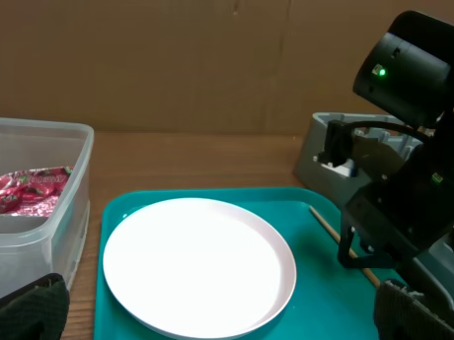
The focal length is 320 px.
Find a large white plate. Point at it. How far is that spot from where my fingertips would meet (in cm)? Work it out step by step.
Where the fingertips would meet: pixel (219, 292), depth ≈ 9.5 cm
Large white plate: pixel (200, 270), depth ≈ 32.1 cm
Ahead = object depth - fingertip depth = 32.1 - 9.5 = 22.6 cm
Right of the fingertips ≈ -2.1 cm
Down from the fingertips ≈ 5.8 cm
Straight-line distance = √(ahead² + right² + down²) = √(22.6² + (-2.1)² + 5.8²) = 23.4 cm
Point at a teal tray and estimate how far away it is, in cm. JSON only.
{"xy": [324, 323], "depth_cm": 29.2}
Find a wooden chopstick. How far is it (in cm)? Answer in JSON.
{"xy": [333, 232], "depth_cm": 40.9}
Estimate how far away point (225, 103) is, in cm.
62.4
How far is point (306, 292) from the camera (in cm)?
32.2
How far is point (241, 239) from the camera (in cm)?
36.8
